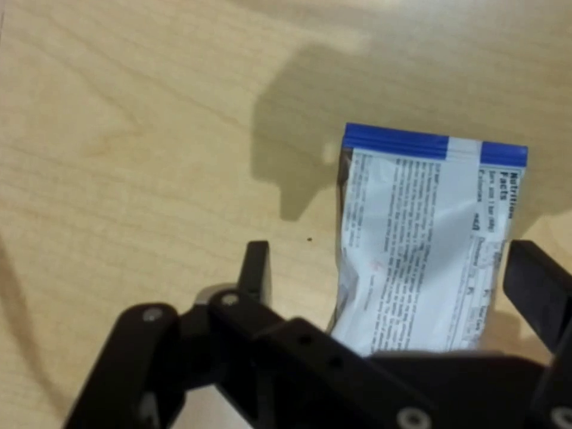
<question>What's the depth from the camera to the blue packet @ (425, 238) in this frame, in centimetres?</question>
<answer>About 18.1 centimetres.</answer>
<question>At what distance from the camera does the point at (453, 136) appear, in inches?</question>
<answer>It's roughly 7.0 inches from the lens.</answer>
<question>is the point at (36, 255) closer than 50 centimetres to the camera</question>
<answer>Yes.</answer>
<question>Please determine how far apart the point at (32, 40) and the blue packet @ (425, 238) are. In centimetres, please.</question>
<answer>That's roughly 19.8 centimetres.</answer>
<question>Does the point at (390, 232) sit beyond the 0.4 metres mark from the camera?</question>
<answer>No.</answer>
